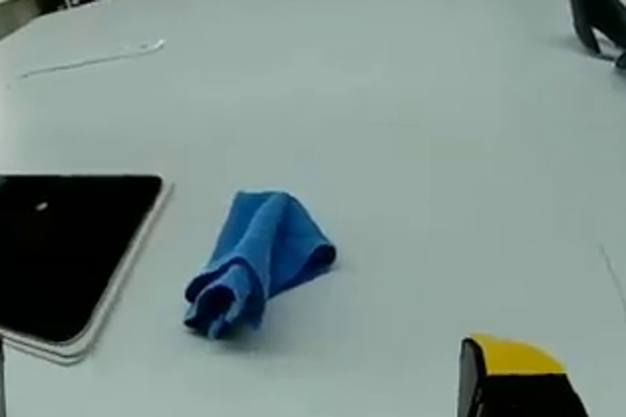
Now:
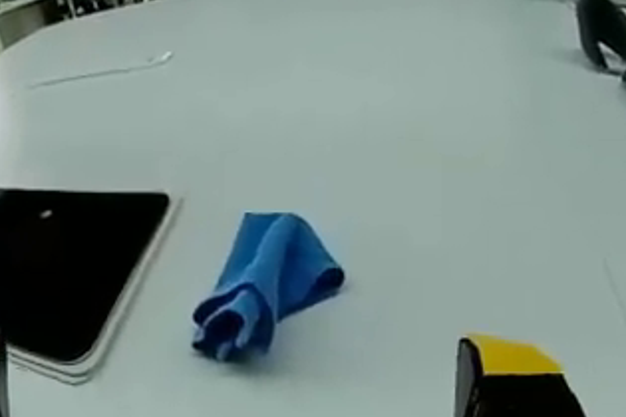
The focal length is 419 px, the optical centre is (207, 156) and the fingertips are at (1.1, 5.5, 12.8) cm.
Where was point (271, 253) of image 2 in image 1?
[262, 229]
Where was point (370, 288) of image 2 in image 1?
[364, 267]
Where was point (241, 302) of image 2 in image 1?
[232, 277]
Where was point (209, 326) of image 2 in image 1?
[200, 302]
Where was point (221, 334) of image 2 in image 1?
[212, 310]
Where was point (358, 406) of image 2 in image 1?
[352, 384]
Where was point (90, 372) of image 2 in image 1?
[82, 352]
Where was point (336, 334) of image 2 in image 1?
[329, 312]
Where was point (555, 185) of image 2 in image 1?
[548, 169]
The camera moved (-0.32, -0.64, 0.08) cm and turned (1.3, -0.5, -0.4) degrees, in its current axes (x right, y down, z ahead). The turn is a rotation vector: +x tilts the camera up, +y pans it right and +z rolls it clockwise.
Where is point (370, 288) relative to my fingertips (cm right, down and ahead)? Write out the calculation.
Same point in image 1: (364, 267)
Lens distortion: too large to triangulate
Depth ~ 21.2 cm
Right of the camera ~ 9.0 cm
Down from the camera ~ 7.4 cm
From the fingertips = (right, down, depth) - fingertips = (9.0, 7.4, 21.2) - (1.1, 5.5, 12.8) = (7.9, 1.9, 8.4) cm
Between the fingers? no
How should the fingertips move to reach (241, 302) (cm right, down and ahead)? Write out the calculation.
Same point in image 1: (232, 277)
Lens distortion: too large to triangulate
Depth ~ 18.1 cm
Right of the camera ~ 1.5 cm
Down from the camera ~ 6.6 cm
From the fingertips = (right, down, depth) - fingertips = (1.5, 6.6, 18.1) - (1.1, 5.5, 12.8) = (0.4, 1.1, 5.3) cm
Between the fingers? no
